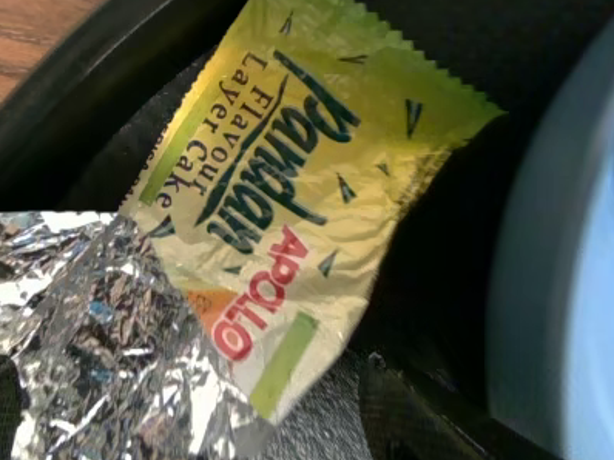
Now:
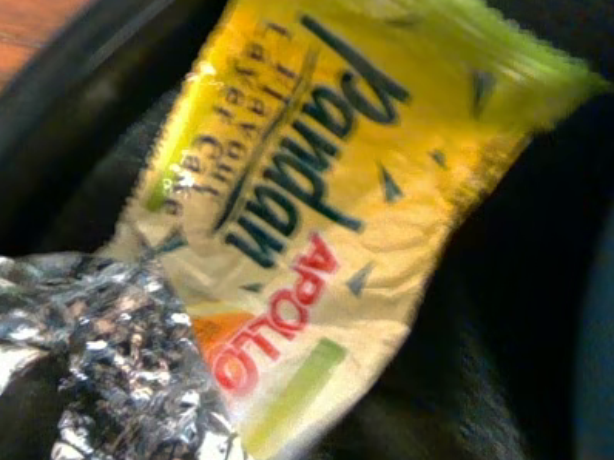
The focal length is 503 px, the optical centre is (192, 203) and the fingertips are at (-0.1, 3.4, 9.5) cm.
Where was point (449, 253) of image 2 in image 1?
[397, 241]
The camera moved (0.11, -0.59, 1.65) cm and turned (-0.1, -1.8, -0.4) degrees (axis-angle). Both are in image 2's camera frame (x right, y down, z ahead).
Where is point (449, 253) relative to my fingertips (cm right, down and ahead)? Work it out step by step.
In image 1: (397, 241)
Lens distortion: small
Corrected for the turn = (397, 241) rotated by (0.1, 1.8, 0.4) degrees = (415, 242)
Parallax in x = 415 − 449 = -34 px
Pixels from centre = 415 − 192 = 223 px
Depth = (focal length × move right − pixels from centre × move ahead) ÷ parallax = (503 × 0.11 − 223 × 1.65) ÷ (-34) = (55.33 − 367.95) ÷ (-34) = -312.62 ÷ (-34) = 9.2 cm
Right of the camera = (x − centre x) × depth ÷ focal length = (449 − 192) × 9.2 ÷ 503 = 4.7 cm
Down from the camera = (y − centre y) × depth ÷ focal length = (253 − 203) × 9.2 ÷ 503 = 0.9 cm
Offset = (right, down, depth) − fingertips = (4.7, 0.9, 9.2) − (-0.1, 3.4, 9.5) = (4.8, -2.5, -0.3) cm
If I closed now, would that point be between the fingertips? no
